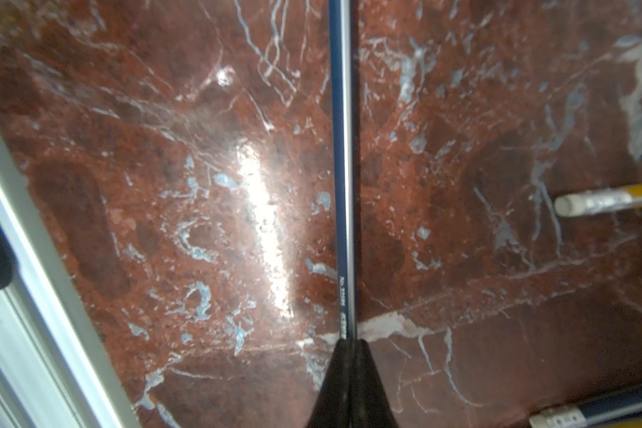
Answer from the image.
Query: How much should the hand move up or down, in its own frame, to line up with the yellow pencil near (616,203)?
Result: 0.051 m up.
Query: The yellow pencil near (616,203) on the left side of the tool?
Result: No.
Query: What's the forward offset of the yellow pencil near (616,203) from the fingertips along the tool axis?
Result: 0.013 m.
